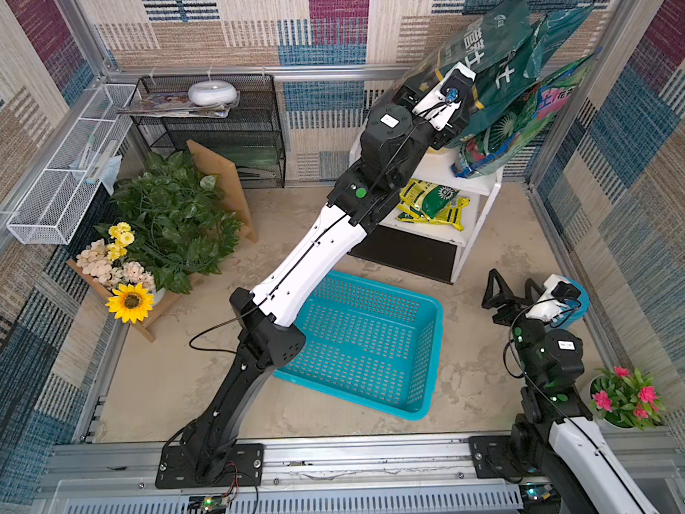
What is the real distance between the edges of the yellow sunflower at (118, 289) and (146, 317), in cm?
7.3
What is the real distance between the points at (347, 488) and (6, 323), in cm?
68.1
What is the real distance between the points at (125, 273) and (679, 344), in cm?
109.6
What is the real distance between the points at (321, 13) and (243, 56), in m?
0.21
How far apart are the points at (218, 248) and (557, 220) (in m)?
0.98
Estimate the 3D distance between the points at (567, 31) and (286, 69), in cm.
61.0
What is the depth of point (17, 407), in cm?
69.3
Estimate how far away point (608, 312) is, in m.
0.95
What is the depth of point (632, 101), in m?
0.85
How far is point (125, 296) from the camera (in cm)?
70.8
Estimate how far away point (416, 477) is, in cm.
74.0
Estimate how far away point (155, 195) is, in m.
0.85
